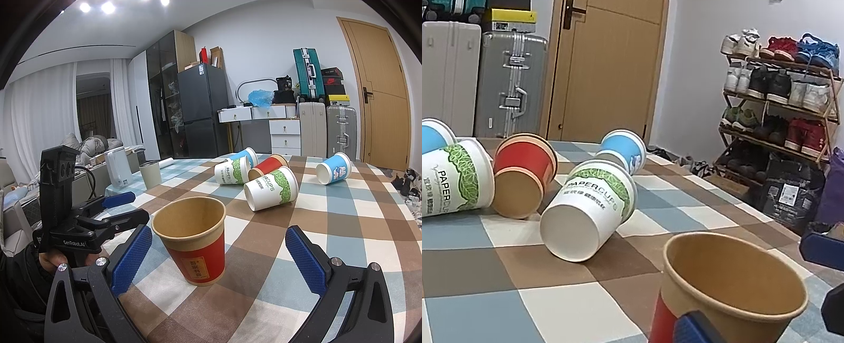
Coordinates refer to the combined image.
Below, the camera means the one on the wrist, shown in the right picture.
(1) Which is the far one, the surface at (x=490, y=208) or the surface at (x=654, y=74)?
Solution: The surface at (x=654, y=74)
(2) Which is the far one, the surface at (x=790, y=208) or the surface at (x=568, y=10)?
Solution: The surface at (x=568, y=10)
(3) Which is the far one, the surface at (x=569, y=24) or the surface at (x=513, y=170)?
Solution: The surface at (x=569, y=24)
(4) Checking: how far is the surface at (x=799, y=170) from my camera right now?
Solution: Roughly 1.91 metres
